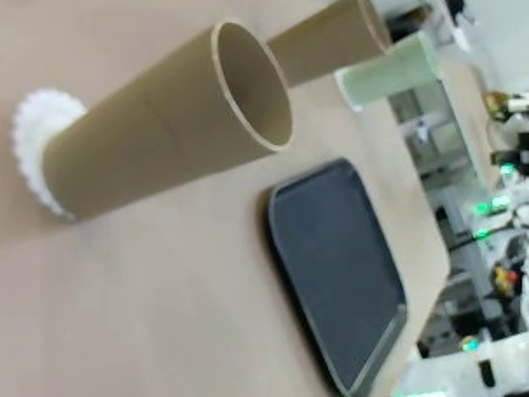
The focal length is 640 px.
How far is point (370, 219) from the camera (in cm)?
95.9
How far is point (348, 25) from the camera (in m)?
0.763
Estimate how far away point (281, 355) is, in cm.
61.0
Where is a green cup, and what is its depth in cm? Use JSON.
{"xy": [407, 65], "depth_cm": 101.9}
